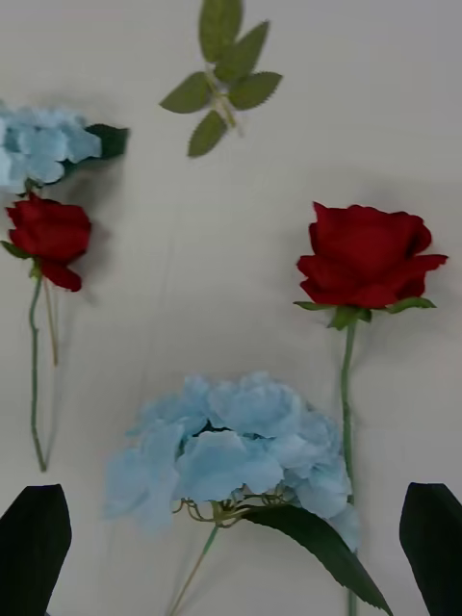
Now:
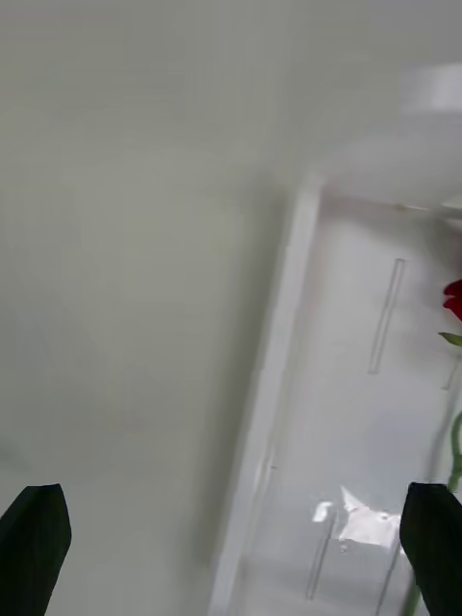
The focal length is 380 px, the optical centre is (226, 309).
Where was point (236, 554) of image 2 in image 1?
out of view
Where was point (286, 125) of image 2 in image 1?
out of view
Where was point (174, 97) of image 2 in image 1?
out of view
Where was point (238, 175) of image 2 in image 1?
out of view
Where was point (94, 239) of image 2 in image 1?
out of view
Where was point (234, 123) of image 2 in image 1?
out of view
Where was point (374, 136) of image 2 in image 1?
out of view
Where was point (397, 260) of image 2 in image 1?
out of view
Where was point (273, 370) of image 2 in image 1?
out of view
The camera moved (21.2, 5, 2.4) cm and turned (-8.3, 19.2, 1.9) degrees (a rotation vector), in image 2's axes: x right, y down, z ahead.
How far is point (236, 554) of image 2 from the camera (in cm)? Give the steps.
In image 1: out of view, so can't triangulate
Estimated depth ≈ 28.3 cm
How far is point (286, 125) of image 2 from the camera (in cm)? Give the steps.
In image 1: out of view, so can't triangulate
Estimated depth ≈ 23.7 cm
